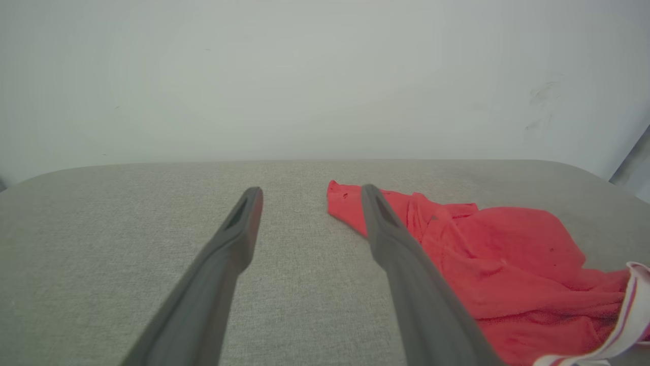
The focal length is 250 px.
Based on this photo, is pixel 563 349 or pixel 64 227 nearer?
pixel 563 349

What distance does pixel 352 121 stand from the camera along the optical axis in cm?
60.9

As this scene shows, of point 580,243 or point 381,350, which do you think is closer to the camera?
point 381,350

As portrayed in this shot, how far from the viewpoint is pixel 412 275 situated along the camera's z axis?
0.213 ft

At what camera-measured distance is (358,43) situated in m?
0.524

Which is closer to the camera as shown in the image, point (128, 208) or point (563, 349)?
point (563, 349)

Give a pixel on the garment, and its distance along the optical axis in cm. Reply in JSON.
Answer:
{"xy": [508, 265], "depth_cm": 21.0}

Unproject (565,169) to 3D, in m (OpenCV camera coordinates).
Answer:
(0.524, -0.012, 0.515)

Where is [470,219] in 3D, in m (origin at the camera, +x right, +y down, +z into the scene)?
(0.152, 0.047, 0.253)

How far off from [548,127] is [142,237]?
0.999 metres

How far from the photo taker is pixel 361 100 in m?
0.587

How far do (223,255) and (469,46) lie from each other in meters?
0.692

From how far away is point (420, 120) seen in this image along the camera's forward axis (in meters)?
0.637

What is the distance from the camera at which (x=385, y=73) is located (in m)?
0.563

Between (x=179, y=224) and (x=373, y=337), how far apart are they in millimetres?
232

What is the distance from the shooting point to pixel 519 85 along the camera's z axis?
63.2 centimetres

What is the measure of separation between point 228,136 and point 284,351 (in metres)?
0.496

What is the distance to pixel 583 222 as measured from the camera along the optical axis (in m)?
0.331
